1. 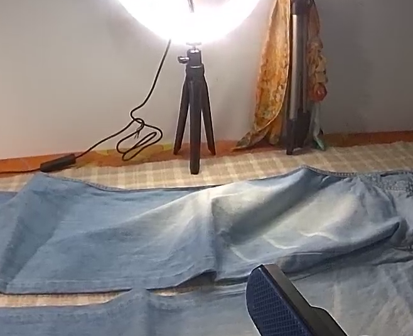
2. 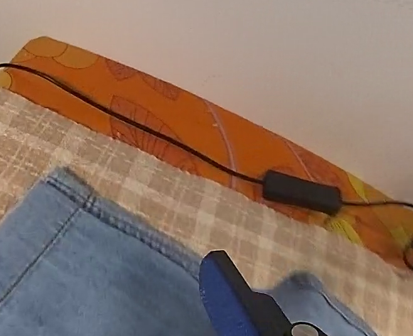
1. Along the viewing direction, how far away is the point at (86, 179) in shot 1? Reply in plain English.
Close to 23.5 inches.
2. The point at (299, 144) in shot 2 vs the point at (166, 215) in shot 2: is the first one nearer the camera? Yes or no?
No
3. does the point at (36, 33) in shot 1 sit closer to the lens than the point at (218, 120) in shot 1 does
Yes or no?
Yes
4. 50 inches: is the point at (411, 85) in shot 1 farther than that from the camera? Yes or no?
No
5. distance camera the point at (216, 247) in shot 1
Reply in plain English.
Roughly 17.2 inches from the viewpoint.
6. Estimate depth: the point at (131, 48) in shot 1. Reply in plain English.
24.4 inches from the camera.
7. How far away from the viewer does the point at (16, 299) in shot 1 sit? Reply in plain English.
Somewhere near 14.4 inches.
